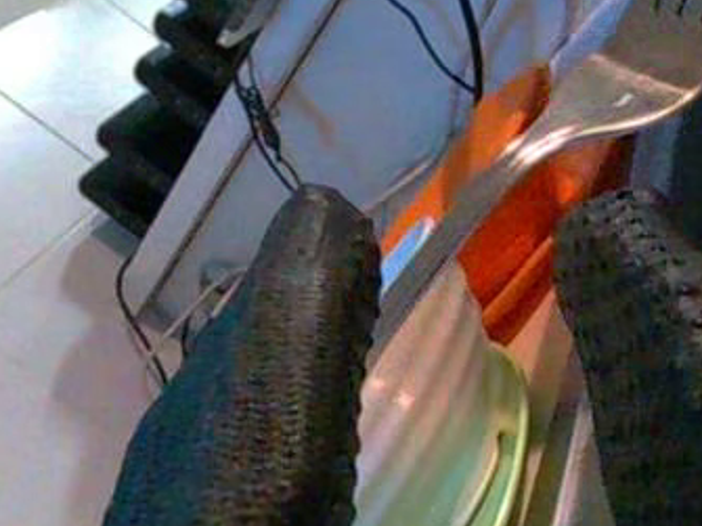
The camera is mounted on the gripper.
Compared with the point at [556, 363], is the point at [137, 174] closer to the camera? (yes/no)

no

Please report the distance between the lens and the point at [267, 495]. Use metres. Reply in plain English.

0.063 m.

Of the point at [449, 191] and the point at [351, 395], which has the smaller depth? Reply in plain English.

The point at [351, 395], I think.

